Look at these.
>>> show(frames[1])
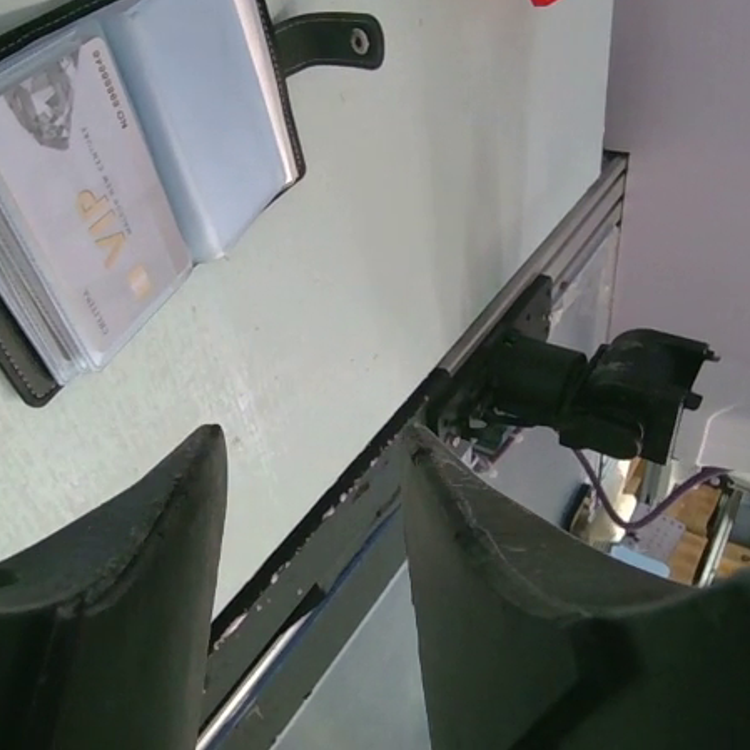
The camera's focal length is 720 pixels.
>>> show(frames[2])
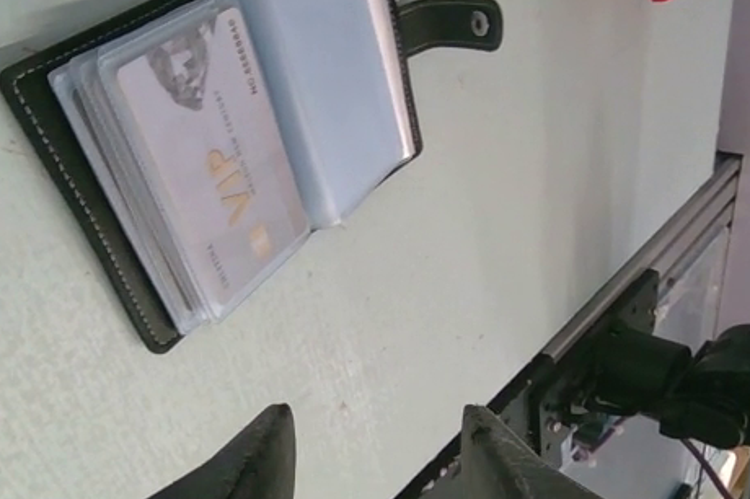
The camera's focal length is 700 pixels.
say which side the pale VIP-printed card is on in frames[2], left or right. left
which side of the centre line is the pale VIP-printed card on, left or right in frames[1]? left
